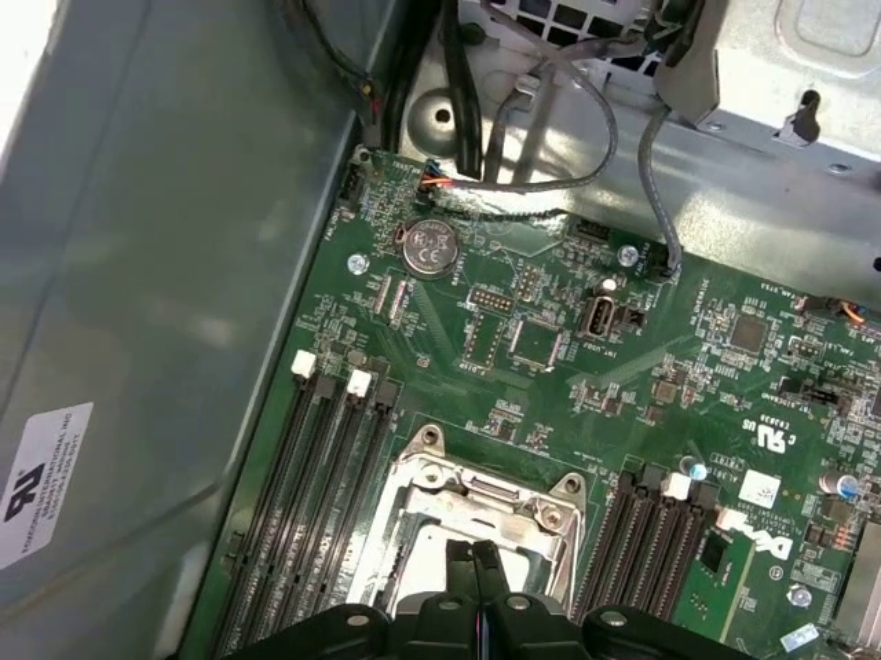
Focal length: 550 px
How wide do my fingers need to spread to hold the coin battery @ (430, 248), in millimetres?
I'd put it at 21 millimetres.
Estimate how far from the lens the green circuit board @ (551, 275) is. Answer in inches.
It's roughly 8.0 inches from the lens.
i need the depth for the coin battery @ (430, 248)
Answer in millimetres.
Depth: 198 millimetres.
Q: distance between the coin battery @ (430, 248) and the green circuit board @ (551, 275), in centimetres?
Around 4.6 centimetres, point to point.
